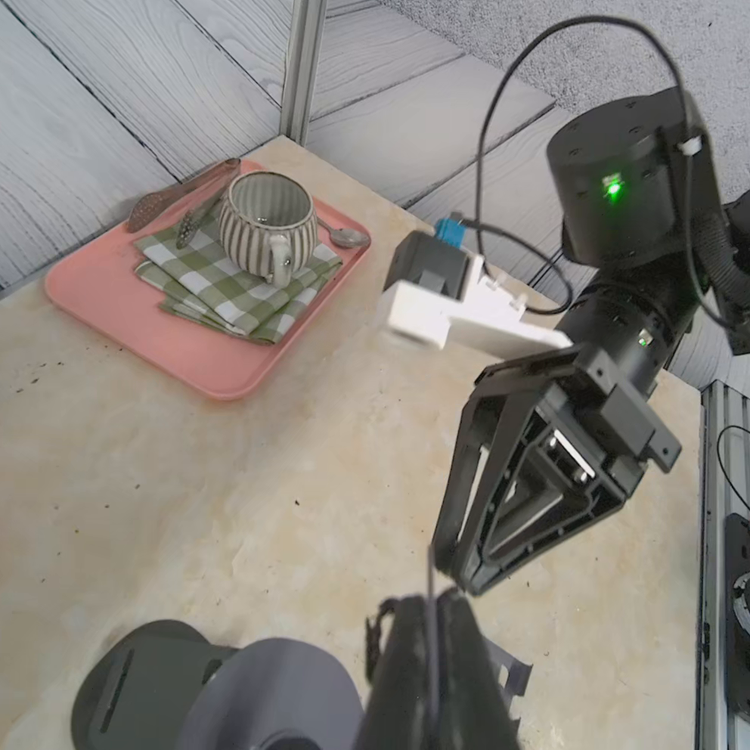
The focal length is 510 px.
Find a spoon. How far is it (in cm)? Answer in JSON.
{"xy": [348, 237], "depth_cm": 63.3}
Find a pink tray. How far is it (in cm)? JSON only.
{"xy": [95, 288], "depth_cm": 48.1}
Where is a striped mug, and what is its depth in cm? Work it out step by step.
Position in the image: (277, 253)
Opposite edges: (244, 270), (291, 179)
Apparent span = sqrt((291 - 244)^2 + (270 - 179)^2) = 102 px
Real span: about 10.6 cm
Depth = focal length * real span / apparent span = 510 * 10.6 / 102 = 53.0 cm
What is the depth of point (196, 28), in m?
0.531
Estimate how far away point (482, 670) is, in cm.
7.2
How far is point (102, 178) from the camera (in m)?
0.508
